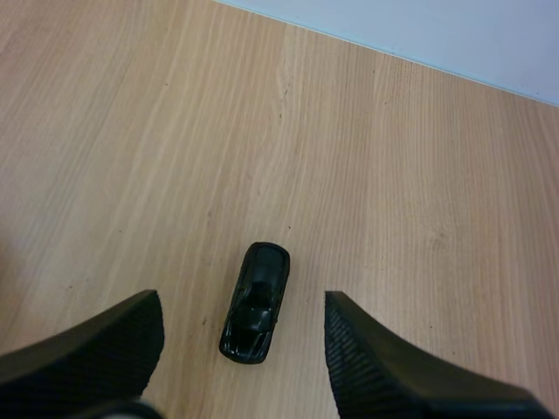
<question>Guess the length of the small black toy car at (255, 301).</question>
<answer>6.8 cm</answer>
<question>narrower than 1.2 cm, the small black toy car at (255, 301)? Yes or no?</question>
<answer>no</answer>
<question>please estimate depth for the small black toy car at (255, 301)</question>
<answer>18.4 cm</answer>
